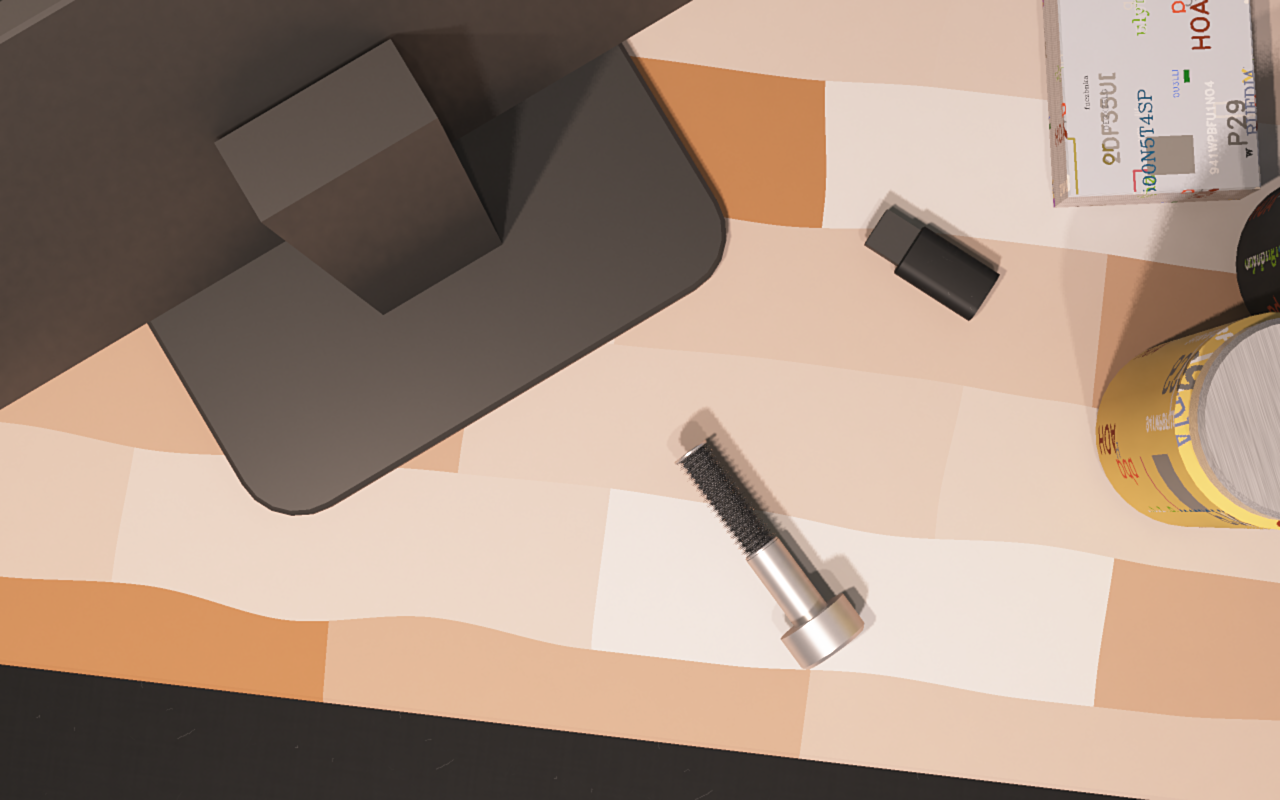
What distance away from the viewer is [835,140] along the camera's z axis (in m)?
0.844

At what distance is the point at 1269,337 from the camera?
0.691m

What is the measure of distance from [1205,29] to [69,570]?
1.629ft

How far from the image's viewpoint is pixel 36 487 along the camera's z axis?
0.837 m

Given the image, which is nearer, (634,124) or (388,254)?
(388,254)

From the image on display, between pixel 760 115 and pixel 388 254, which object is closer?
pixel 388 254

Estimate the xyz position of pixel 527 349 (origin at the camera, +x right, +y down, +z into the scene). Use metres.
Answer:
(-0.045, -0.020, 0.830)

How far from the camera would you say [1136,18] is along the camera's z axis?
0.816 meters

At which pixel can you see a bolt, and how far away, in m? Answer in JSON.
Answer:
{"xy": [776, 569], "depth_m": 0.813}

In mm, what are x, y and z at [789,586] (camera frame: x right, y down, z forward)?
(58, 72, 812)

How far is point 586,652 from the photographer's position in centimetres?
83.4

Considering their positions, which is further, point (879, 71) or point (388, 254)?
point (879, 71)

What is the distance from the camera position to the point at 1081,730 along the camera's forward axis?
2.731ft

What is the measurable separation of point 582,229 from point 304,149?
0.914 feet

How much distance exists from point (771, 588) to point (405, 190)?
0.262 meters

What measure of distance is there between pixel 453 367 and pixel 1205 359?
0.292m

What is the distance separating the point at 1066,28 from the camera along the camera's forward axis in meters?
0.816

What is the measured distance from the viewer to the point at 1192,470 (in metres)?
0.708
